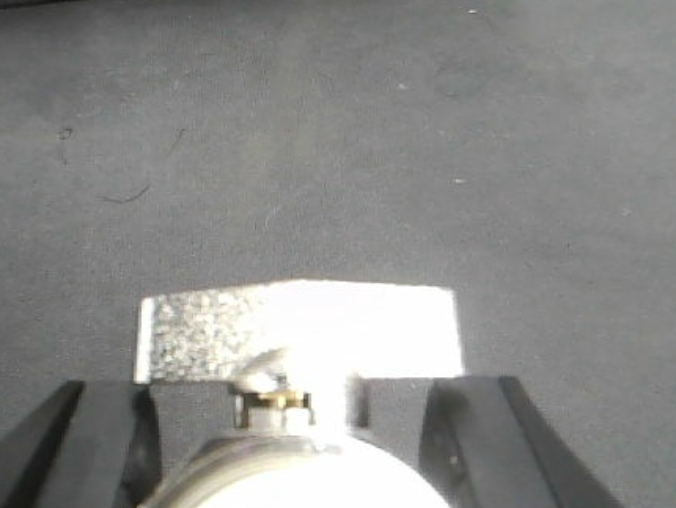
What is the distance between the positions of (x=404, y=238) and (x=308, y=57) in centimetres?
22.3

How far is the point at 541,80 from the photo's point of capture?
2.259 feet

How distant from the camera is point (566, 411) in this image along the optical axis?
50.2cm

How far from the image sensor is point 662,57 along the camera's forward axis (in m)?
0.711

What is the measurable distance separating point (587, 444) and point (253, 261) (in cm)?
24.8

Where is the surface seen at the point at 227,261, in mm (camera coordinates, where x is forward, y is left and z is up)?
(564, 81, -6)

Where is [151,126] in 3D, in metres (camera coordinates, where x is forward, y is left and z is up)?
(0.647, 0.159, 0.109)

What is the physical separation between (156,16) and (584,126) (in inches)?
16.05

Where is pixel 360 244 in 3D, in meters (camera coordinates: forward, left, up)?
(0.577, -0.017, 0.007)

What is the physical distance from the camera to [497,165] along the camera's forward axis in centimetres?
62.8

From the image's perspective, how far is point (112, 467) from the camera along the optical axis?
94 mm

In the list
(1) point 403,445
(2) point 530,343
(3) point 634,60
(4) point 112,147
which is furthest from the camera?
(3) point 634,60

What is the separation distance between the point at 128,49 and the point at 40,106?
0.331 ft

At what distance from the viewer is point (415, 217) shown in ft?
1.945

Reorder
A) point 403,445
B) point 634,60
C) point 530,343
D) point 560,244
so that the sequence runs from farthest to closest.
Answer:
1. point 634,60
2. point 560,244
3. point 530,343
4. point 403,445

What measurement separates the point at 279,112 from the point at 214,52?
10.1cm

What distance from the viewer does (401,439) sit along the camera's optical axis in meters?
0.465

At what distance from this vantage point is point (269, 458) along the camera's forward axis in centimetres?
9.2

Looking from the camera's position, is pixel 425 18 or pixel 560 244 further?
pixel 425 18

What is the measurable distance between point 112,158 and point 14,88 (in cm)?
13.5

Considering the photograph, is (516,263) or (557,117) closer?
(516,263)

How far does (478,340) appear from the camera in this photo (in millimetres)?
531

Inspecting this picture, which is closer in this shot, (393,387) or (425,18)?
(393,387)
